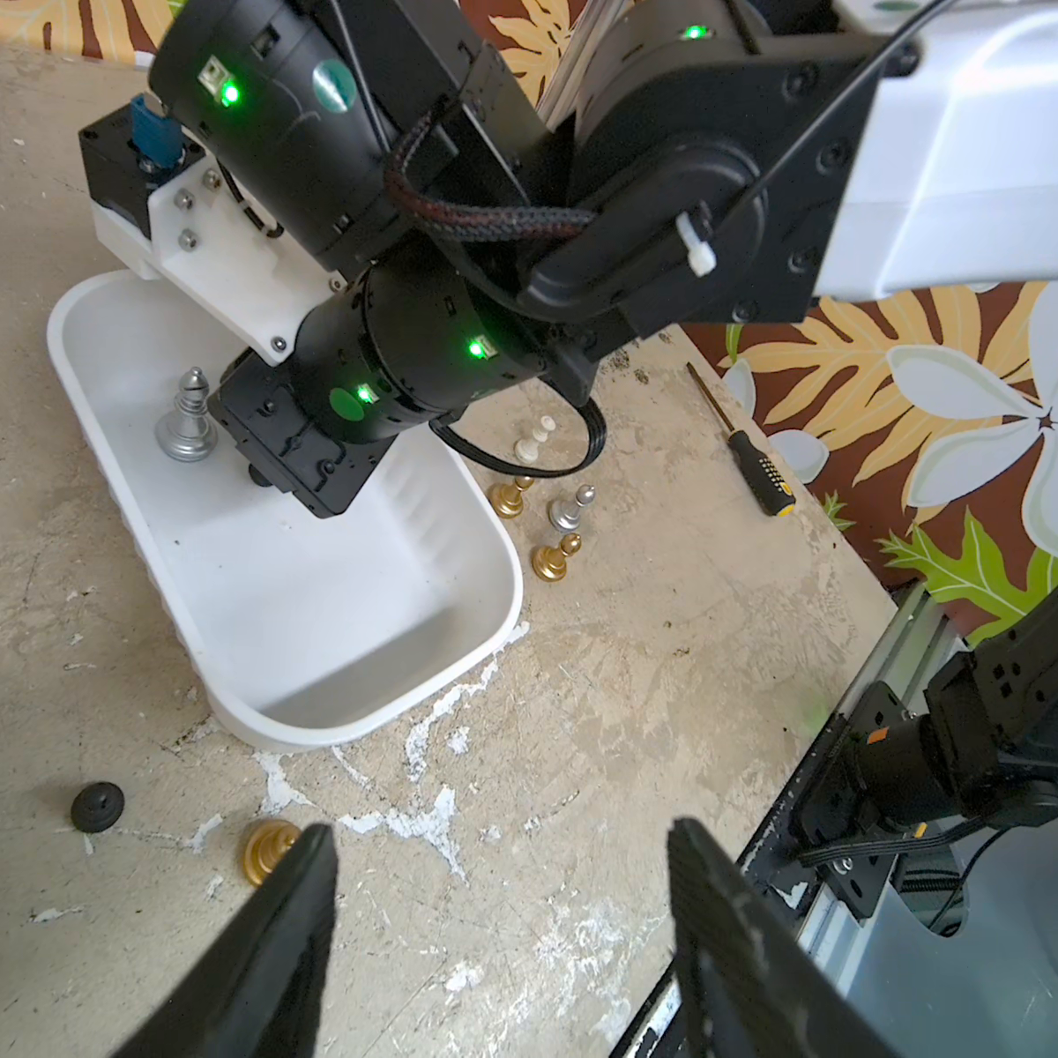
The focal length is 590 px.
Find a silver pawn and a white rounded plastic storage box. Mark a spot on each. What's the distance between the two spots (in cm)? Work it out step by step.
Silver pawn: pixel (184, 431), depth ≈ 31.7 cm
White rounded plastic storage box: pixel (331, 619), depth ≈ 32.3 cm
Offset across the image ≈ 12.2 cm
Depth offset = 32.3 - 31.7 = 0.6 cm
Total distance = √(offset across the image² + depth offset²) = √(12.2² + 0.6²) = 12.2 cm
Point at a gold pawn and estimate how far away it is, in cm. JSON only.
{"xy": [261, 846], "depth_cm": 24.9}
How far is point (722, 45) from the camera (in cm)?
12.5
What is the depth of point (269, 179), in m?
0.152
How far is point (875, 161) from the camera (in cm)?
12.9
